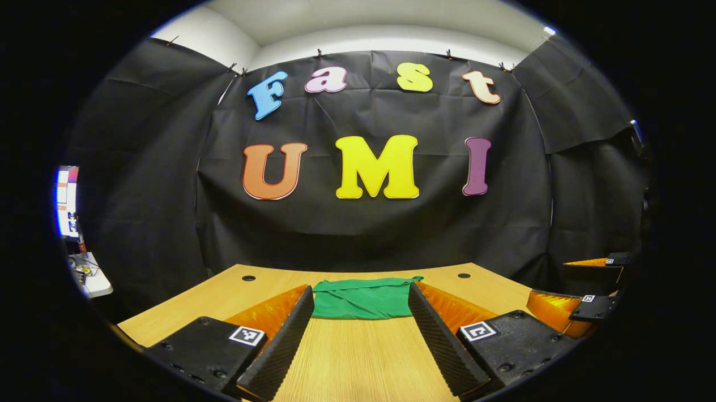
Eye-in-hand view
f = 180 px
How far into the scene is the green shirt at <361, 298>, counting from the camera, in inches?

Around 18.2 inches.

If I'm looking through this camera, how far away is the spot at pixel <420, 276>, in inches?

Close to 23.7 inches.

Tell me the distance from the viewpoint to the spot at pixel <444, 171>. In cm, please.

Roughly 65.6 centimeters from the viewpoint.

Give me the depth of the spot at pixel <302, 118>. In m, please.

0.704 meters, roughly.

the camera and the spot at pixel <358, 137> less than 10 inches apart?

no

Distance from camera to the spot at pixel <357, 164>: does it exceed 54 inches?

no

